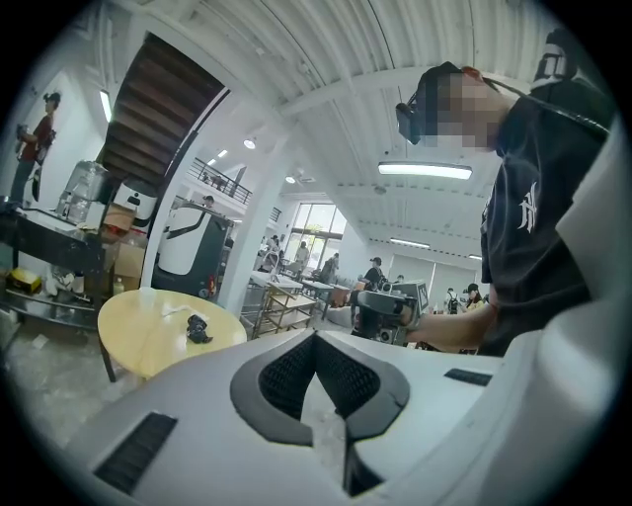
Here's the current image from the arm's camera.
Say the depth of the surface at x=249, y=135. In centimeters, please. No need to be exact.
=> 450 centimeters
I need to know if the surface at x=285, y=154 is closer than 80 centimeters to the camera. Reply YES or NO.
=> NO
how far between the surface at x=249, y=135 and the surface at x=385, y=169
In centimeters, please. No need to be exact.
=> 552 centimeters
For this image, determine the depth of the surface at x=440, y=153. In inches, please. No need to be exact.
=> 54 inches
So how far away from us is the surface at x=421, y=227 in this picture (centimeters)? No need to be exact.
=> 358 centimeters
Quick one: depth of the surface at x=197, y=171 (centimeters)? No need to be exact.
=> 494 centimeters
